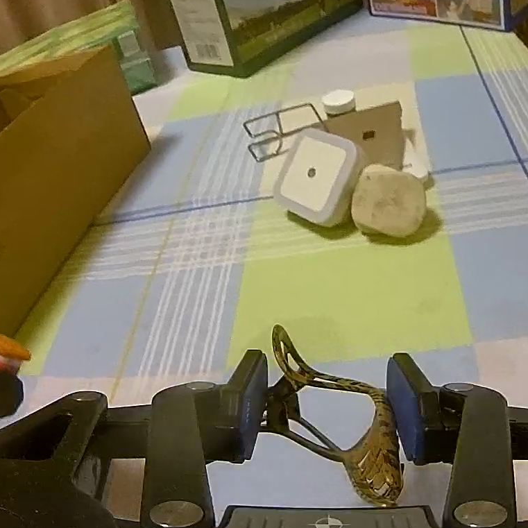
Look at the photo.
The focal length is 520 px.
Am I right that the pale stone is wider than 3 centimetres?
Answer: Yes.
